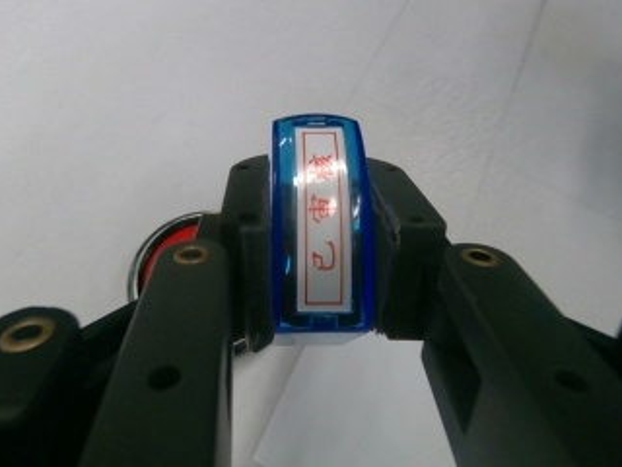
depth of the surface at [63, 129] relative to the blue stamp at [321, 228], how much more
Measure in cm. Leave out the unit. 11.9
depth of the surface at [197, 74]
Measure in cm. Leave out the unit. 24.8
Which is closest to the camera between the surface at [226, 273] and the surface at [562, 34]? surface at [226, 273]
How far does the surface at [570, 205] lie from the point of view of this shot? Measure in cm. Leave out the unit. 25.4
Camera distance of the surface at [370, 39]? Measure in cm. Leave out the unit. 28.6
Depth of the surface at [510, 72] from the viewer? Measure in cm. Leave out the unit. 29.5
